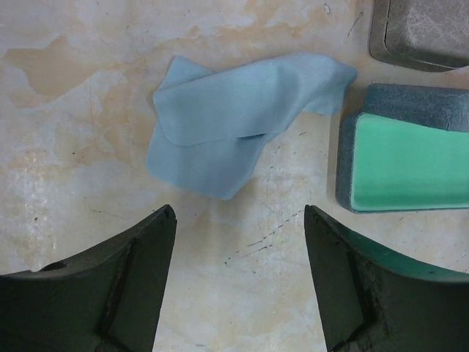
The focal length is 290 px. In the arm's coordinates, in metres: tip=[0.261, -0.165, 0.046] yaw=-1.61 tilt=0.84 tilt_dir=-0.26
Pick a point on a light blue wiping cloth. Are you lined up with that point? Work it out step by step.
Light blue wiping cloth: at (218, 119)
Spot straight below the gripper: (228, 203)
Offset right in the image ≈ -0.007 m
Offset up in the image ≈ 0.052 m
Image right, in the arm's axes = (cos(yaw), sin(yaw)) = (cos(-1.61), sin(-1.61)) = (-0.039, -0.999)
Image up, in the arm's axes = (-sin(yaw), cos(yaw)) = (0.999, -0.039)
Move = offset right × image right + offset up × image up = -0.007 × (-0.039, -0.999) + 0.052 × (0.999, -0.039) = (0.052, 0.005) m
New position = tip + move = (0.261, -0.165) + (0.052, 0.005) = (0.313, -0.160) m
Length of the move = √(0.052² + 0.005²) = 0.052 m
Lined up (within 0.02 m)? 0.052 ≥ 0.02, so no
